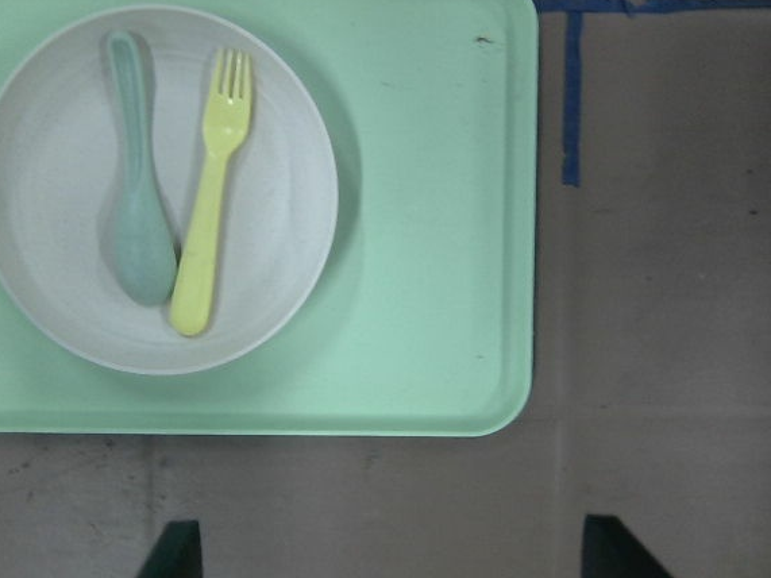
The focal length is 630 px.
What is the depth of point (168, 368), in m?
0.37
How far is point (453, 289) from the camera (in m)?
0.37
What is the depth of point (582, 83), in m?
0.37
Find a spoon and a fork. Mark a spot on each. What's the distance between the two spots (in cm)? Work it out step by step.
Spoon: pixel (145, 259), depth ≈ 36.8 cm
Fork: pixel (223, 126), depth ≈ 36.2 cm
Offset across the image ≈ 9.0 cm
Depth offset = 36.8 - 36.2 = 0.6 cm
Distance = sqrt(offset across the image^2 + depth offset^2) = sqrt(9.0^2 + 0.6^2) = 9.0 cm
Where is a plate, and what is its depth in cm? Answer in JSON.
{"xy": [49, 162], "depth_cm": 36.7}
